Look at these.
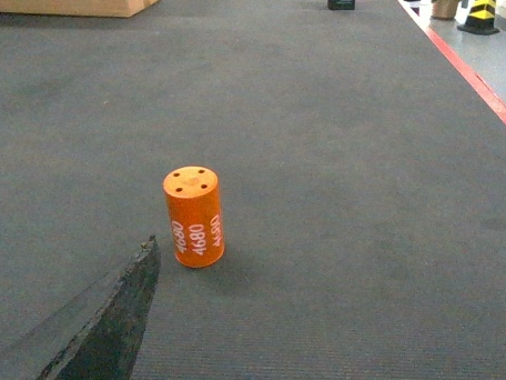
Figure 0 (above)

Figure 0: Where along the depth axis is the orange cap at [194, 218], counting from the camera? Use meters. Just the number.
0.368
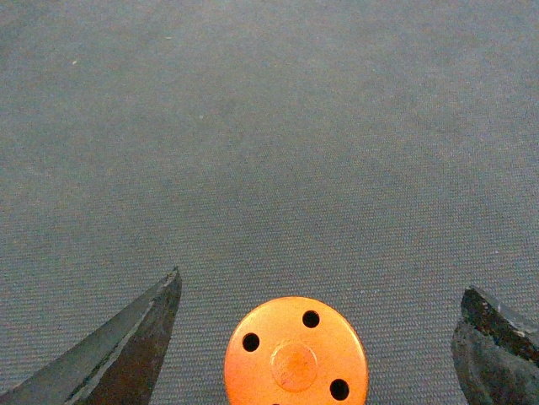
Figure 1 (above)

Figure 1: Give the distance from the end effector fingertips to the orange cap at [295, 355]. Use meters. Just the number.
0.025
